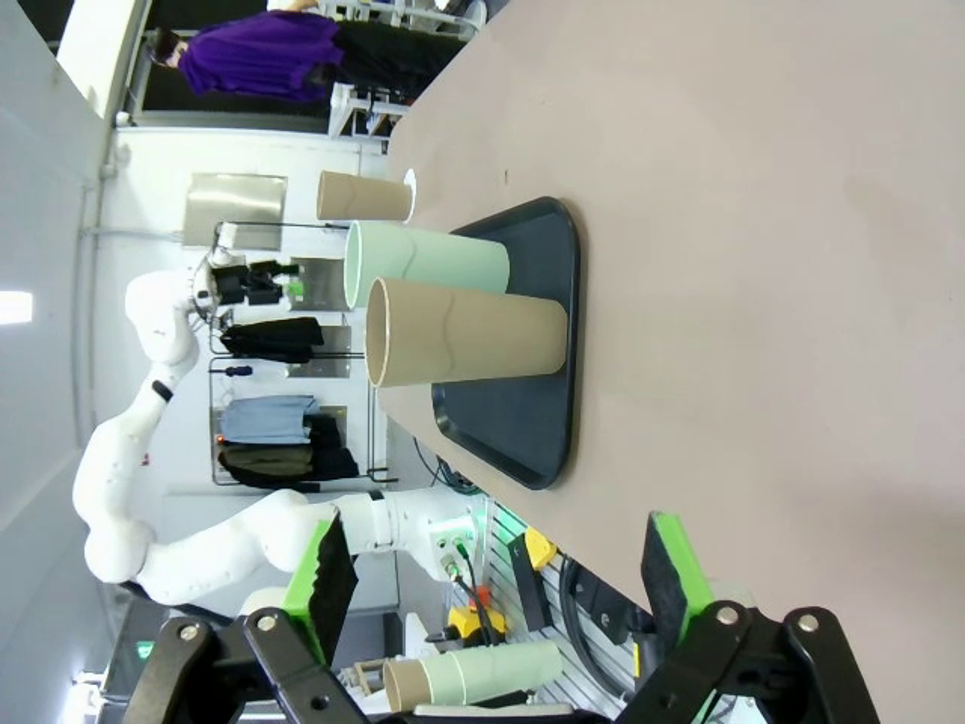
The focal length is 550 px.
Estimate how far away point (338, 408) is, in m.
4.278
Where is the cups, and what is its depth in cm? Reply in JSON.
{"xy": [460, 332], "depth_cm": 40.4}
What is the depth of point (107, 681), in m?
2.720
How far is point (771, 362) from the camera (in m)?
0.271
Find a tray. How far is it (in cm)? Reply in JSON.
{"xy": [520, 421], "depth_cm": 53.0}
